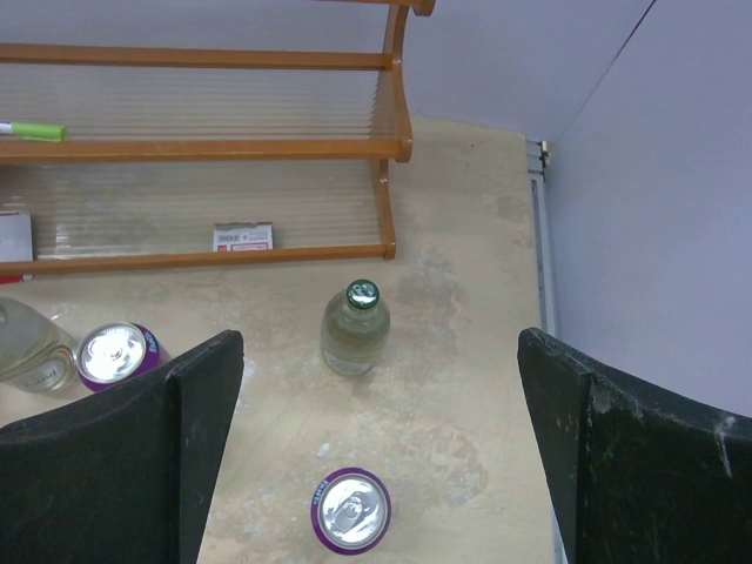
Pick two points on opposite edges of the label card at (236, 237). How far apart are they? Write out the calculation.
True size ≈ 7.0 cm
Opposite edges: (212, 238), (272, 236)
Size in pixels = √((272 - 212)² + (238 - 236)²) = 60 px
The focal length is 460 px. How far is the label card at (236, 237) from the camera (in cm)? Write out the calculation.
Distance = focal length × true size / size in pixels = 460 × 7.0 / 60 = 53.7 cm
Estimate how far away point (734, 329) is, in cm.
34.9
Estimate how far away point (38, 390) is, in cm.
44.1
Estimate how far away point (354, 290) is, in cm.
37.9
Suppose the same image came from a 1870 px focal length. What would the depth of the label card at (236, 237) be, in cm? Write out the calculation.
Distance = focal length × true size / size in pixels = 1870 × 7.0 / 60 = 218.2 cm
